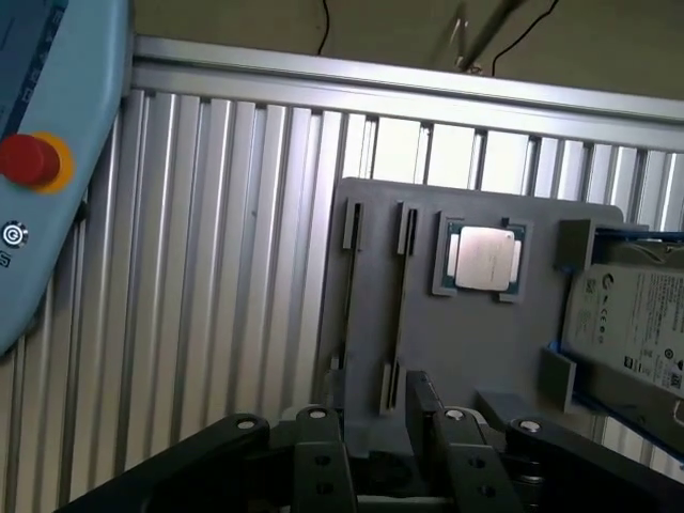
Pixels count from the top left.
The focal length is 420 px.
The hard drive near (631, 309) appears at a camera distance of 23.4 cm.
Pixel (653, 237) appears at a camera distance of 23.1 cm.
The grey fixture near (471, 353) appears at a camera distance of 30.3 cm.
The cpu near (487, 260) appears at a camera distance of 28.5 cm.
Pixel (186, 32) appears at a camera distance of 109.9 cm.
